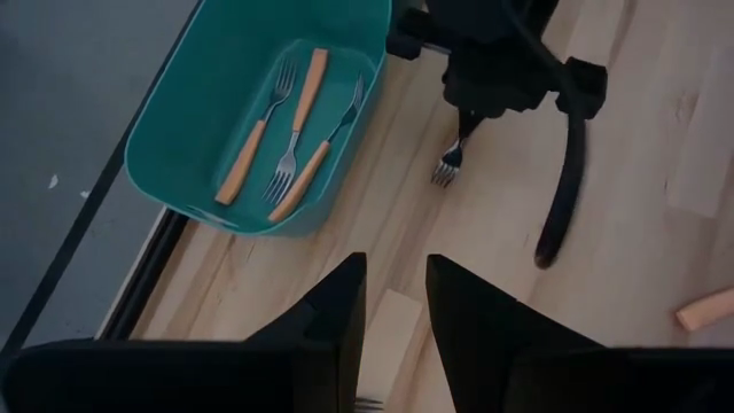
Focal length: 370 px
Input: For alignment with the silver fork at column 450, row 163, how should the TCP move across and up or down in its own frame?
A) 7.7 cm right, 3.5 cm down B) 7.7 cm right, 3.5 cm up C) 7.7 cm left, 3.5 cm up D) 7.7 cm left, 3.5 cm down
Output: A) 7.7 cm right, 3.5 cm down
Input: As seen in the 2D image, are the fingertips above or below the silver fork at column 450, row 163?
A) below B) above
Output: A) below
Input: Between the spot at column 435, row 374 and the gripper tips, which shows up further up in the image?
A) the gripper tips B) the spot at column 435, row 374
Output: A) the gripper tips
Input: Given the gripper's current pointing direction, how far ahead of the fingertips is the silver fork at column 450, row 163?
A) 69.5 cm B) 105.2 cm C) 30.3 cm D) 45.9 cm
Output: C) 30.3 cm
